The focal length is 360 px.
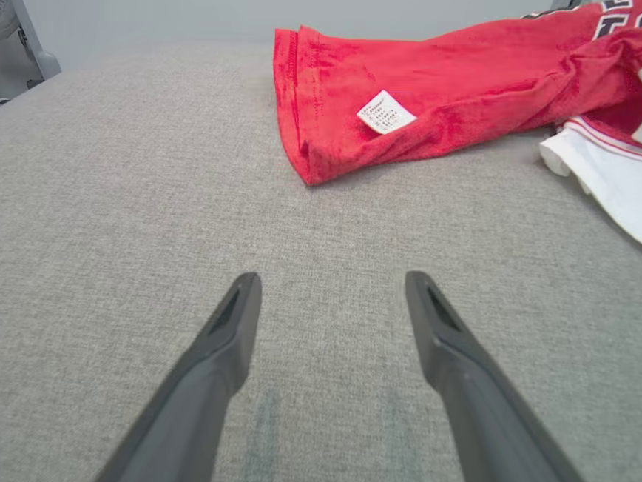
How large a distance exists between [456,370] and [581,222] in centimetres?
17.3

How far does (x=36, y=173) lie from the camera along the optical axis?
223mm

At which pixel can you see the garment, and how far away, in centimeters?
(461, 84), 24.2 centimeters

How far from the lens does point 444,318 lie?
83mm

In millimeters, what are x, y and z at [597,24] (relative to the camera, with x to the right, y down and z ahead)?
(198, -156, 247)

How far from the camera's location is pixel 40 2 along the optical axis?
2.260 feet

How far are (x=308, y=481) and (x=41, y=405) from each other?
0.346 feet

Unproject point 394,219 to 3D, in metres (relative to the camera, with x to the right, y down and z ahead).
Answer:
(0.039, -0.011, 0.193)

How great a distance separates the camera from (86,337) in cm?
15.2

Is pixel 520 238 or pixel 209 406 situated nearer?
pixel 209 406

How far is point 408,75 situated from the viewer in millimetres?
255

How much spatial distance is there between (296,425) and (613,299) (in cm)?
15.5

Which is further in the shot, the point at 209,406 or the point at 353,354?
the point at 353,354

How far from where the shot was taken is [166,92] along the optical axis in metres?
0.300

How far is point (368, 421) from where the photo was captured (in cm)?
13.1

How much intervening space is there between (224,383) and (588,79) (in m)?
0.290

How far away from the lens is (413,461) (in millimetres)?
123

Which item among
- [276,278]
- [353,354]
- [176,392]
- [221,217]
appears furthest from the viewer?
[221,217]
